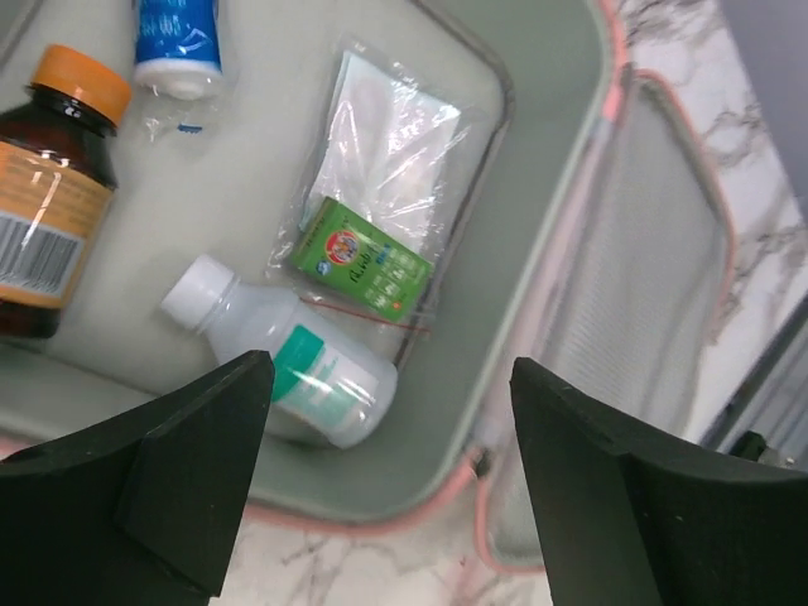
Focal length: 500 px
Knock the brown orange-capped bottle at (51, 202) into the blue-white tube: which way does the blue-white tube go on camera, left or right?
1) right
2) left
1) right
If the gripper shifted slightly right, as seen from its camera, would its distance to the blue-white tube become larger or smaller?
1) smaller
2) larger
2) larger
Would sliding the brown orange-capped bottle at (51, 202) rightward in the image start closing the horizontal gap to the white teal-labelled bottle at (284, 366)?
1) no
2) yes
2) yes
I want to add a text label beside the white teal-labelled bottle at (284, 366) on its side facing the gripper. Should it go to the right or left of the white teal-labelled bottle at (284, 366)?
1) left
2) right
2) right
